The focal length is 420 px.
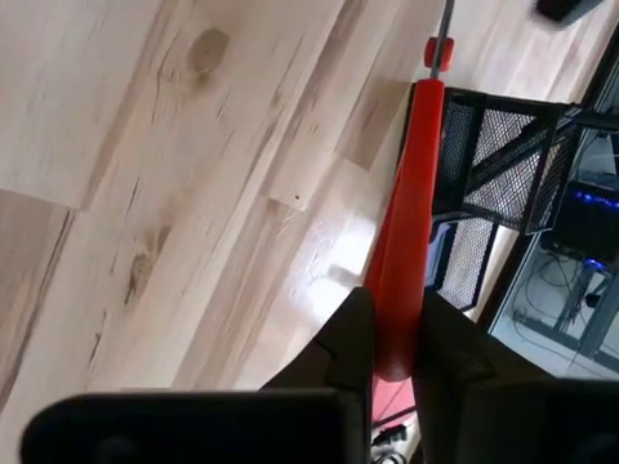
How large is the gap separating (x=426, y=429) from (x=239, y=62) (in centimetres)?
21.2

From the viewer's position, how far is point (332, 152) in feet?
0.96

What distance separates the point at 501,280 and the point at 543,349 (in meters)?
2.82

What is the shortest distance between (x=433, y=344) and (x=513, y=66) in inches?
16.97

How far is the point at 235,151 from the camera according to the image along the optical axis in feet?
0.82

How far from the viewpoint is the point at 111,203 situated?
0.731ft

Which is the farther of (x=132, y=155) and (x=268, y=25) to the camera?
(x=268, y=25)

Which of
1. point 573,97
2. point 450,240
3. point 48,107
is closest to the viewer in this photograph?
point 48,107

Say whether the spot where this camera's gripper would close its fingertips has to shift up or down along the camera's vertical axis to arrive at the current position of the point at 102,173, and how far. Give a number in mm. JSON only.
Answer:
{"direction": "up", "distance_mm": 48}

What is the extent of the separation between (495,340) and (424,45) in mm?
307

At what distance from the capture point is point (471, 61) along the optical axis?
14.47 inches

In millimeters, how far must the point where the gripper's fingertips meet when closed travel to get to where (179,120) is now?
165

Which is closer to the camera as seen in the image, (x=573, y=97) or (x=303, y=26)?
(x=303, y=26)

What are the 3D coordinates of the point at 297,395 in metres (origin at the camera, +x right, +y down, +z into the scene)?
(-0.001, 0.014, 0.036)

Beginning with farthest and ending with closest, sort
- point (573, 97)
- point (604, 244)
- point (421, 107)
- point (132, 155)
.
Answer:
point (604, 244) > point (573, 97) > point (132, 155) > point (421, 107)

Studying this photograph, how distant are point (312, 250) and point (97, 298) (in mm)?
145

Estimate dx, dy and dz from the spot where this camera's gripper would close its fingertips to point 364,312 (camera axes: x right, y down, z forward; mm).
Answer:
(-9, -2, -21)

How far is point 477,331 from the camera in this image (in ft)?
0.24

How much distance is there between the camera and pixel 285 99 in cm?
25.4

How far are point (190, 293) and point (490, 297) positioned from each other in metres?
0.43

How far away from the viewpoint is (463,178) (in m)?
0.37

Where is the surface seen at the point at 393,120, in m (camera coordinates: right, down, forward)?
(0.069, -0.090, 0.331)

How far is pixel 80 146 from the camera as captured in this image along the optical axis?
0.20m

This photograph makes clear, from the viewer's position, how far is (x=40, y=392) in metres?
0.24

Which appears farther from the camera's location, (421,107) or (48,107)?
(48,107)

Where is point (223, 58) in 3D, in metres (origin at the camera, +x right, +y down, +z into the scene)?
(-0.045, -0.092, 0.226)

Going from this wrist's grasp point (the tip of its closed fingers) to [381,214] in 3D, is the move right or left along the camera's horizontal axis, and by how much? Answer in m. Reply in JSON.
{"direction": "right", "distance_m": 0.040}
